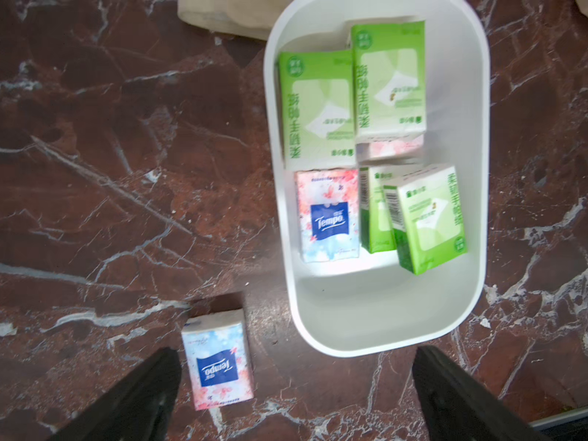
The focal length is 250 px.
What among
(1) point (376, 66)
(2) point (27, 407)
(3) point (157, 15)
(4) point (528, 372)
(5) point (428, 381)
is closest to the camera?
(5) point (428, 381)

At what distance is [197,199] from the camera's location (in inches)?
8.78

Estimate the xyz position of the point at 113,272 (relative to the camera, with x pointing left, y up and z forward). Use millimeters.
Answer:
(160, -44, 221)

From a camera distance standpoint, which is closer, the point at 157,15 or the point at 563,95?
the point at 157,15

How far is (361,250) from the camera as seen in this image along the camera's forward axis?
252 millimetres

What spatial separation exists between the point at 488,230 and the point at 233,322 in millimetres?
287

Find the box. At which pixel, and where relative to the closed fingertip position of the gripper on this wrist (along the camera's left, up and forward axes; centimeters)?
(375, 325), offset (-7.3, -3.8, 12.8)

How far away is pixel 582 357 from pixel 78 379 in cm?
59.4

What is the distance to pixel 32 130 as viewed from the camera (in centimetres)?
19.6

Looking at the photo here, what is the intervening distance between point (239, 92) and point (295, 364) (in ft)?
0.840

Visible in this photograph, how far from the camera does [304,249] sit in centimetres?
21.5

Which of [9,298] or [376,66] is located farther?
[9,298]

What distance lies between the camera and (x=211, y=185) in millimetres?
223

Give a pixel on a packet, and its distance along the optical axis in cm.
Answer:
[217, 366], 21.7 cm

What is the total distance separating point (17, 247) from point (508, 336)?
1.690ft

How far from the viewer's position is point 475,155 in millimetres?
190

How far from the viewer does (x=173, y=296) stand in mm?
232

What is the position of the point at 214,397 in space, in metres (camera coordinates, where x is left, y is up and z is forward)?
(0.071, -0.148, 0.222)

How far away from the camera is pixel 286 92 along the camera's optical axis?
16.7cm
